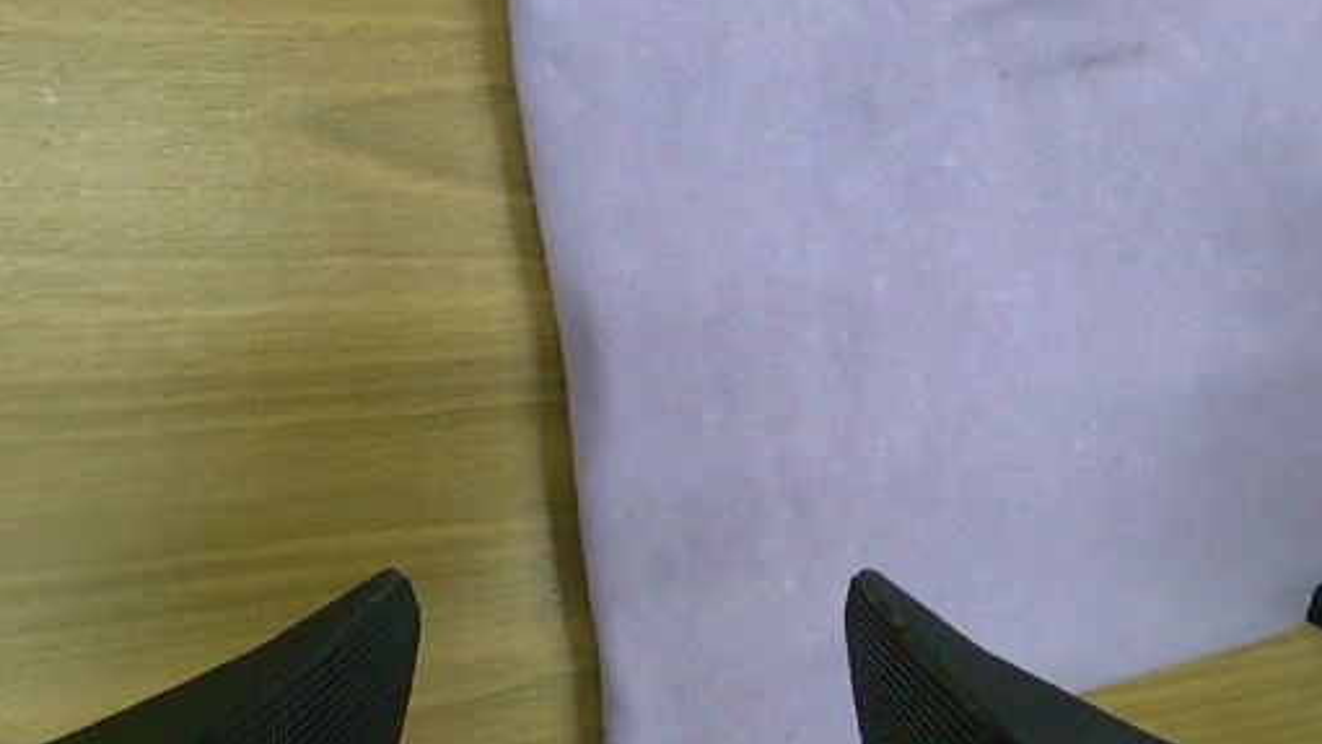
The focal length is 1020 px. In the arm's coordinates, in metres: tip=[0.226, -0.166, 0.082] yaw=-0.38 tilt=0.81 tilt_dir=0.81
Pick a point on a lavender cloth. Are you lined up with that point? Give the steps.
Lavender cloth: at (991, 177)
Where the gripper would land if lowered vertically: (514, 515)
Error right in the picture ≈ 0.117 m
Error up in the picture ≈ 0.075 m
Picture right, in the arm's axes = (cos(yaw), sin(yaw)) = (cos(-0.38), sin(-0.38)) = (0.929, -0.371)
Picture up, in the arm's axes = (-sin(yaw), cos(yaw)) = (0.371, 0.929)
Move = error right * picture right + error up * picture up = 0.117 * (0.929, -0.371) + 0.075 * (0.371, 0.929) = (0.137, 0.026) m
Goal = tip + move = (0.226, -0.166) + (0.137, 0.026) = (0.363, -0.140) m
Distance to move = sqrt(0.137^2 + 0.026^2) = 0.139 m
Lined up (within 0.02 m)? 0.139 >= 0.02, so no
